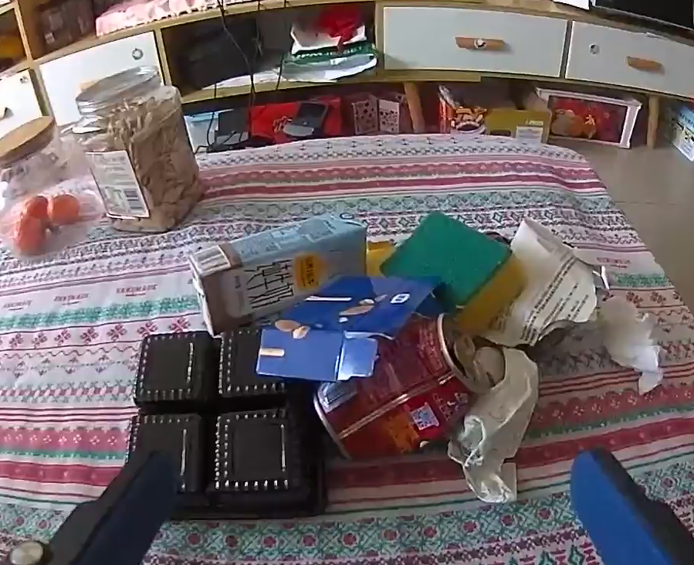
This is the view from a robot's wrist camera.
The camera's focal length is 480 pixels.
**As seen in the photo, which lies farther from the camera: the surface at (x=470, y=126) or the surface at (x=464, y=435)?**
surface at (x=470, y=126)

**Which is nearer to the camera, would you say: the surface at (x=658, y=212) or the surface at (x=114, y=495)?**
surface at (x=114, y=495)

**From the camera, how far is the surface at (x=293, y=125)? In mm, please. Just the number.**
1120

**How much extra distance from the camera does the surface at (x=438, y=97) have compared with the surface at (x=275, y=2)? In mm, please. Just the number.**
200

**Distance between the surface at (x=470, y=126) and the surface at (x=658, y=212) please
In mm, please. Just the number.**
523

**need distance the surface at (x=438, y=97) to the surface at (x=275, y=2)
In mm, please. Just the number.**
487

